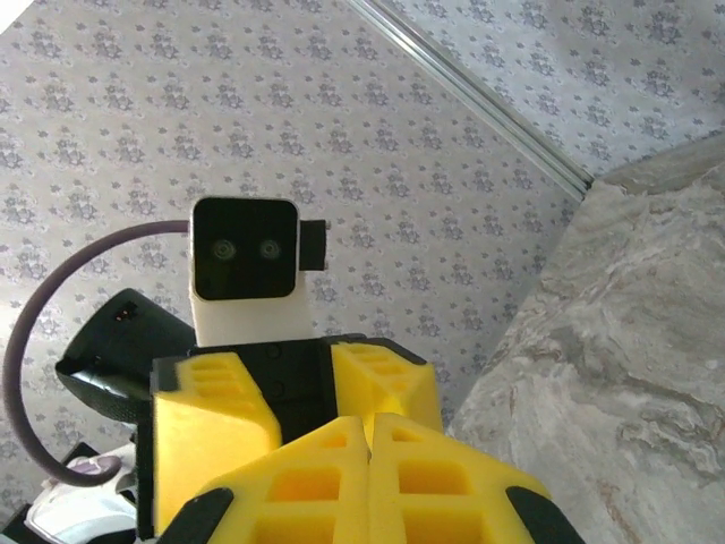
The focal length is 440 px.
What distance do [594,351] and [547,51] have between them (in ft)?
1.533

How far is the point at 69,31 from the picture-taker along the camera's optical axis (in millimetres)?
704

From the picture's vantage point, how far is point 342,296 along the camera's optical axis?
0.777 metres

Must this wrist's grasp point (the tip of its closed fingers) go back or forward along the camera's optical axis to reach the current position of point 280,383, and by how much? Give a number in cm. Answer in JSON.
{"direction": "forward", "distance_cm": 8.3}

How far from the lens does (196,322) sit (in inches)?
7.04

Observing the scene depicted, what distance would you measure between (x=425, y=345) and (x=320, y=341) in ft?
2.115

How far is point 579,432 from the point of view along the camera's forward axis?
0.491 m

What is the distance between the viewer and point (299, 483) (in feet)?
0.239

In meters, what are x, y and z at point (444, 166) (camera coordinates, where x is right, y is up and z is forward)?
(0.152, 0.201, 0.837)

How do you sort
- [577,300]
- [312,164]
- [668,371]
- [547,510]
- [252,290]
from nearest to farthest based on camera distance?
[547,510]
[252,290]
[668,371]
[577,300]
[312,164]

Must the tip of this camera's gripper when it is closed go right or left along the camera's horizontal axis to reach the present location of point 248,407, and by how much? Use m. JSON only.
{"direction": "left", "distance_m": 0.029}

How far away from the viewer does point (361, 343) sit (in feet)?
0.561

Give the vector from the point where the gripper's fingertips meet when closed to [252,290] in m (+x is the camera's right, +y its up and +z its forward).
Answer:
(-0.047, 0.028, 0.090)

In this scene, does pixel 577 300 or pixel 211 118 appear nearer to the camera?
pixel 577 300

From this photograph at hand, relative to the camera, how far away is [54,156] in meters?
0.686

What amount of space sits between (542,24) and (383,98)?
11.25 inches

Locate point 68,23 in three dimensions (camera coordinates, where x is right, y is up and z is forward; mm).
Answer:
(-475, 401, 704)

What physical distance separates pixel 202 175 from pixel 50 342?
1.145 feet

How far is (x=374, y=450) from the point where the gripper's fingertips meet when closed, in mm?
19

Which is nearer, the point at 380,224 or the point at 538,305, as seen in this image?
the point at 538,305

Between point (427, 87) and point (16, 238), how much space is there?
28.97 inches

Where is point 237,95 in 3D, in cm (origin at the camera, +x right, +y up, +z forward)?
(-21.8, 30.4, 75.6)

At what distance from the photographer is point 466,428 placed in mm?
680

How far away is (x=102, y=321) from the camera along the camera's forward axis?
0.733 ft

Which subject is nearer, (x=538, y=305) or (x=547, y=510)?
(x=547, y=510)

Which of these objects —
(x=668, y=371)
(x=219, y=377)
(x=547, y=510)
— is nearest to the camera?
(x=547, y=510)

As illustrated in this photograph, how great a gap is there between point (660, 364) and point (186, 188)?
0.701 metres
